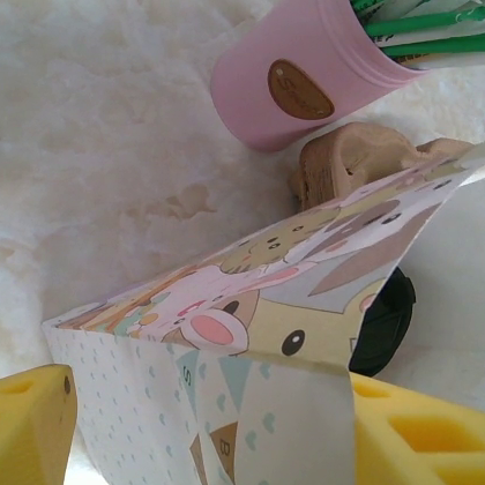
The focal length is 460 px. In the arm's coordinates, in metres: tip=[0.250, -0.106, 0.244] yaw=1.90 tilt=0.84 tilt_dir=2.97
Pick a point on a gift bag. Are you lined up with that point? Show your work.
Gift bag: at (211, 374)
Going straight down, the gripper lands at: (193, 389)
Error right in the picture ~ 0.004 m
Error up in the picture ~ 0.003 m
Picture right, in the arm's axes = (cos(yaw), sin(yaw)) = (cos(1.90), sin(1.90)) = (-0.323, 0.946)
Picture up, in the arm's axes = (-sin(yaw), cos(yaw)) = (-0.946, -0.323)
Move = error right * picture right + error up * picture up = 0.004 * (-0.323, 0.946) + 0.003 * (-0.946, -0.323) = (-0.004, 0.003) m
Target = tip + move = (0.250, -0.106) + (-0.004, 0.003) = (0.246, -0.103) m
Length of the move = sqrt((-0.004)**2 + 0.003**2) = 0.005 m
Lined up (within 0.02 m)? 0.005 < 0.02, so yes
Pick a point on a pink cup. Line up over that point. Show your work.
Pink cup: at (306, 68)
Going straight down, the gripper lands at: (193, 389)
Error right in the picture ~ 0.149 m
Error up in the picture ~ 0.192 m
Picture right, in the arm's axes = (cos(yaw), sin(yaw)) = (cos(1.90), sin(1.90)) = (-0.323, 0.946)
Picture up, in the arm's axes = (-sin(yaw), cos(yaw)) = (-0.946, -0.323)
Move = error right * picture right + error up * picture up = 0.149 * (-0.323, 0.946) + 0.192 * (-0.946, -0.323) = (-0.230, 0.079) m
Target = tip + move = (0.250, -0.106) + (-0.230, 0.079) = (0.020, -0.027) m
Length of the move = sqrt((-0.230)**2 + 0.079**2) = 0.243 m
Lined up already (within 0.02 m)? 0.243 >= 0.02, so no
